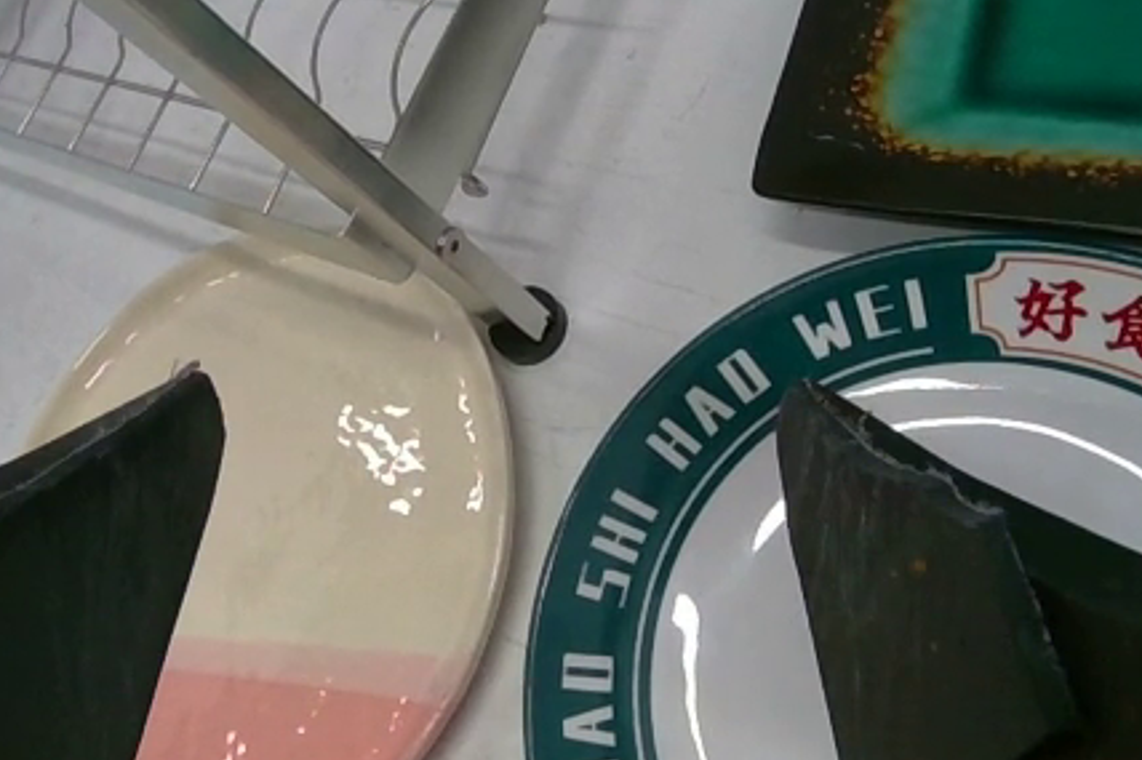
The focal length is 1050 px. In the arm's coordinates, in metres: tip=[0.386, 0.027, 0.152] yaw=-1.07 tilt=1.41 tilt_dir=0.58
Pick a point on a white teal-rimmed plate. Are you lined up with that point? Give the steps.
White teal-rimmed plate: at (1132, 393)
Where the gripper would land, going straight down: (755, 592)
Error right in the picture ≈ 0.090 m
Error up in the picture ≈ 0.034 m
Picture right, in the arm's axes = (cos(yaw), sin(yaw)) = (cos(-1.07), sin(-1.07)) = (0.480, -0.877)
Picture up, in the arm's axes = (-sin(yaw), cos(yaw)) = (0.877, 0.480)
Move = error right * picture right + error up * picture up = 0.090 * (0.480, -0.877) + 0.034 * (0.877, 0.480) = (0.073, -0.063) m
Target = tip + move = (0.386, 0.027) + (0.073, -0.063) = (0.459, -0.036) m
Distance to move = sqrt(0.073^2 + (-0.063)^2) = 0.096 m
Lined up (within 0.02 m)? 0.096 >= 0.02, so no
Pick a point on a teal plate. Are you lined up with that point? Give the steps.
Teal plate: at (1103, 4)
Where the gripper would land, going straight down: (755, 592)
Error right in the picture ≈ 0.109 m
Error up in the picture ≈ 0.138 m
Picture right, in the arm's axes = (cos(yaw), sin(yaw)) = (cos(-1.07), sin(-1.07)) = (0.480, -0.877)
Picture up, in the arm's axes = (-sin(yaw), cos(yaw)) = (0.877, 0.480)
Move = error right * picture right + error up * picture up = 0.109 * (0.480, -0.877) + 0.138 * (0.877, 0.480) = (0.173, -0.029) m
Target = tip + move = (0.386, 0.027) + (0.173, -0.029) = (0.559, -0.002) m
Distance to move = sqrt(0.173^2 + (-0.029)^2) = 0.175 m
Lined up (within 0.02 m)? 0.175 >= 0.02, so no
